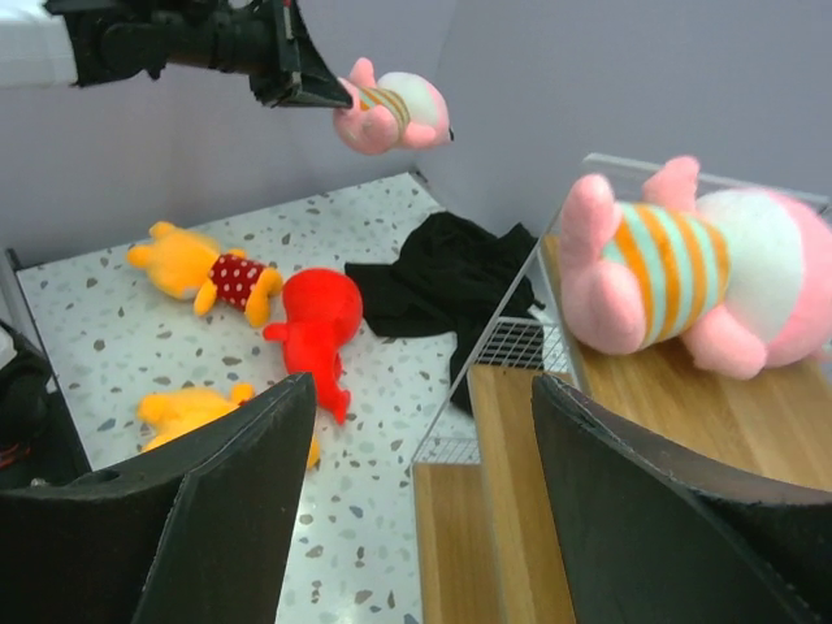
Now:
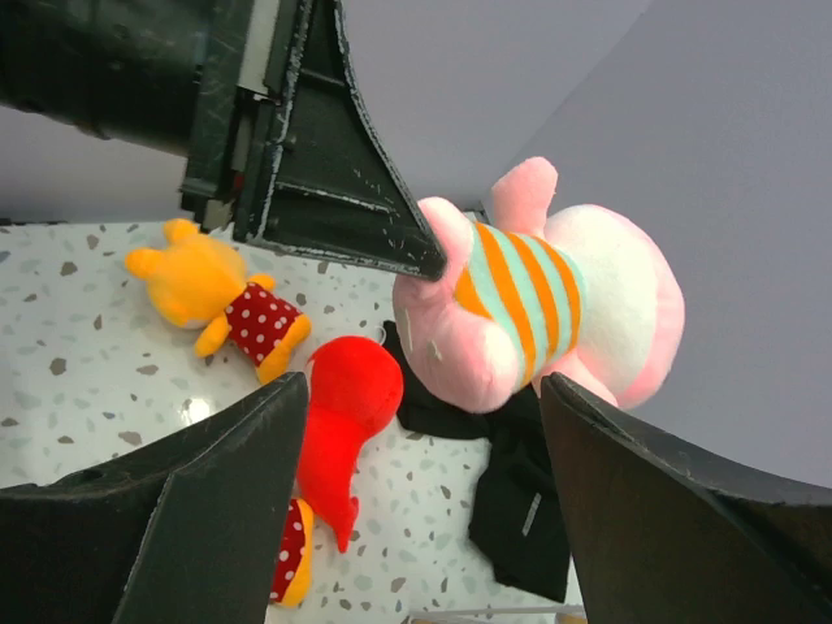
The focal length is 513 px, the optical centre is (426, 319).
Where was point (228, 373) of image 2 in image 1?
[226, 326]
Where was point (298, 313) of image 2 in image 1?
[264, 265]
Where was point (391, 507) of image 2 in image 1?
[379, 393]
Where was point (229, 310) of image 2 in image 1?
[211, 273]
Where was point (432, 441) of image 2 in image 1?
[405, 341]
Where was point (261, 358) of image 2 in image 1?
[244, 302]
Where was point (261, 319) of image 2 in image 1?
[236, 273]
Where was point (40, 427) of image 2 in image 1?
[96, 384]
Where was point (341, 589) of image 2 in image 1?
[349, 454]
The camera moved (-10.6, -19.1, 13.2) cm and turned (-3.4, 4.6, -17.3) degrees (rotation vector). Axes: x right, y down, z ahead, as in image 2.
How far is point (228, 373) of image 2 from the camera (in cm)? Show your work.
Match in image 1: (226, 326)
Lens distortion: small
Corrected for the turn = (226, 326) rotated by (3.4, -4.6, 17.3) degrees = (188, 227)
Shift in y = 227 - 373 = -146 px
Pixels from centre = 227 - 319 = -92 px
Depth = (focal length * move down - pixels from centre * move ahead) / shift = (513 * (-19.1) - (-92) * 13.2) / (-146) = (-9798.3 - (-1214.4)) / (-146) = -8583.9 / (-146) = 58.8 cm
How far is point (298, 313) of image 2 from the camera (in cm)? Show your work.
Match in image 1: (264, 265)
Lens distortion: small
Corrected for the turn = (264, 265) rotated by (3.4, -4.6, 17.3) degrees = (245, 178)
Shift in y = 178 - 313 = -135 px
Pixels from centre = 178 - 319 = -141 px
Depth = (focal length * move down - pixels from centre * move ahead) / shift = (513 * (-19.1) - (-141) * 13.2) / (-135) = (-9798.3 - (-1861.2)) / (-135) = -7937.1 / (-135) = 58.8 cm
